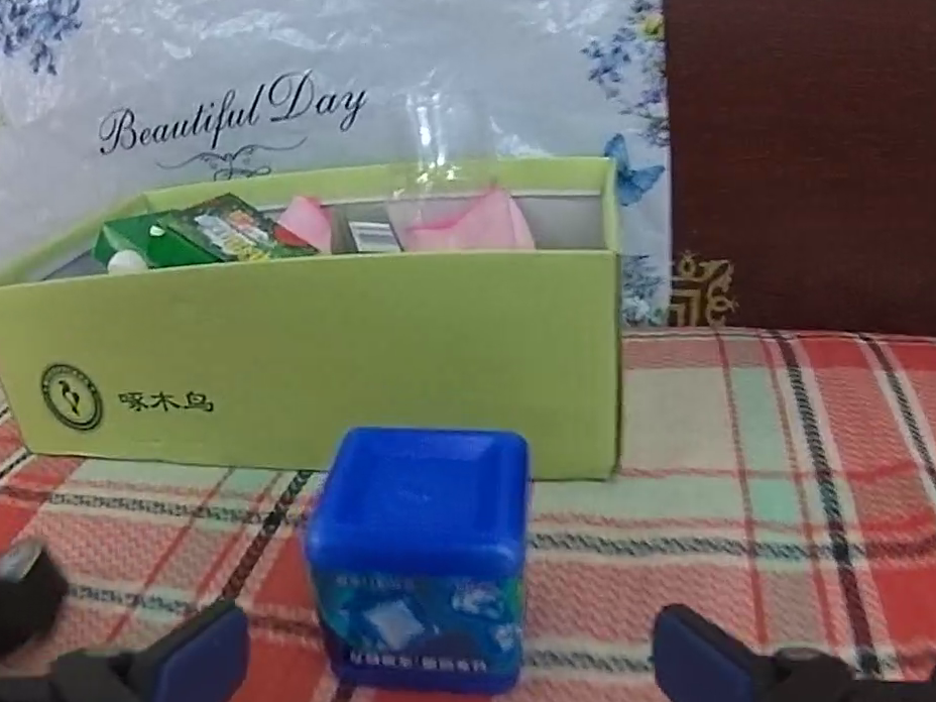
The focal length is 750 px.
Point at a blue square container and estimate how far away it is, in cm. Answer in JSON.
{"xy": [418, 559], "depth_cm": 17.5}
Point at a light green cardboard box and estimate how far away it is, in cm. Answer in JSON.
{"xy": [305, 362], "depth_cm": 27.0}
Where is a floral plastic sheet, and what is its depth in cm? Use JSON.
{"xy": [284, 49], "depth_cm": 36.2}
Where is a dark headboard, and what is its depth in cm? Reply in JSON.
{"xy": [839, 110], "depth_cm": 32.5}
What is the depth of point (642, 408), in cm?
31.7
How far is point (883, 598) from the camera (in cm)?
21.1
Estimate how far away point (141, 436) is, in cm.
30.7
